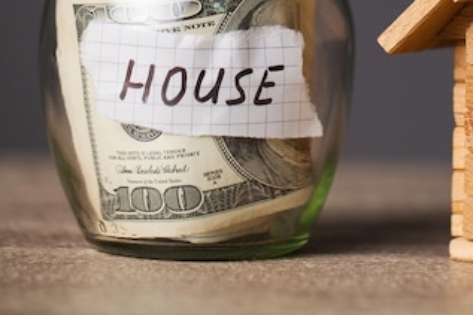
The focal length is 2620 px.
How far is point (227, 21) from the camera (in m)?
0.694
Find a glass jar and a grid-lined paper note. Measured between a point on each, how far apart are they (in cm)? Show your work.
Glass jar: pixel (197, 63), depth: about 69.1 cm
Grid-lined paper note: pixel (202, 81), depth: about 69.1 cm
Difference in the image plane: about 0.5 cm
Depth difference = 69.1 - 69.1 = 0.0 cm
Distance = sqrt(difference in the image plane^2 + depth difference^2) = sqrt(0.5^2 + 0.0^2) = 0.5 cm
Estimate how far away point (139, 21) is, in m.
0.695
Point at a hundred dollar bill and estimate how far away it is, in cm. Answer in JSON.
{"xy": [185, 99], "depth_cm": 69.1}
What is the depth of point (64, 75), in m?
0.712
